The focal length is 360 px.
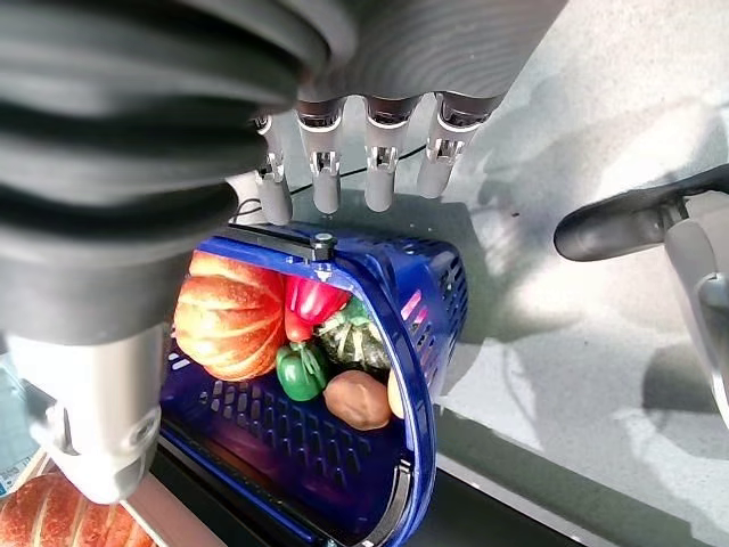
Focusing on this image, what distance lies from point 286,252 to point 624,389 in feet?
1.804

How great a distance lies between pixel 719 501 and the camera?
503 millimetres

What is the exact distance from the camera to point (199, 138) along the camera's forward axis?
0.175 ft

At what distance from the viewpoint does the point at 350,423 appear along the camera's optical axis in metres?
0.490

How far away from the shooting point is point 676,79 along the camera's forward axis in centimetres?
42.0

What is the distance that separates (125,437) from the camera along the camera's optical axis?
7.2 centimetres

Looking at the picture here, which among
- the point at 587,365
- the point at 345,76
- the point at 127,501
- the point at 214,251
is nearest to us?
the point at 345,76

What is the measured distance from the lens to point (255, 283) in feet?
1.659

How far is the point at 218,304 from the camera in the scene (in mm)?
475

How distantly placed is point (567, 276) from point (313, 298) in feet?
1.235

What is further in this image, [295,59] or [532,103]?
[532,103]

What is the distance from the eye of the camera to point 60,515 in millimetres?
399

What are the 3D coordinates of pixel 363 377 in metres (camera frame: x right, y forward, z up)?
(0.022, 0.498, -0.123)

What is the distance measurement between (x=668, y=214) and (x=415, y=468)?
400 millimetres

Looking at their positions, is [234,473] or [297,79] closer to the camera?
[297,79]

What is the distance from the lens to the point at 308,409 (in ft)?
1.752

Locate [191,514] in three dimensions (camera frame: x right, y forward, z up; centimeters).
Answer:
(-17.9, 41.4, -25.8)

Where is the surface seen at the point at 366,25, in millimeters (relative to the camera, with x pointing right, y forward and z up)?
(4, 72, 52)

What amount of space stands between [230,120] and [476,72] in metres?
0.066

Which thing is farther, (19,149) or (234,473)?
(234,473)

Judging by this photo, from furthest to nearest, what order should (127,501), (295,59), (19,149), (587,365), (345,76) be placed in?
(587,365)
(127,501)
(345,76)
(295,59)
(19,149)

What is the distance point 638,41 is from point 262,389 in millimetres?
682

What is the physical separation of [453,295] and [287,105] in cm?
44.8
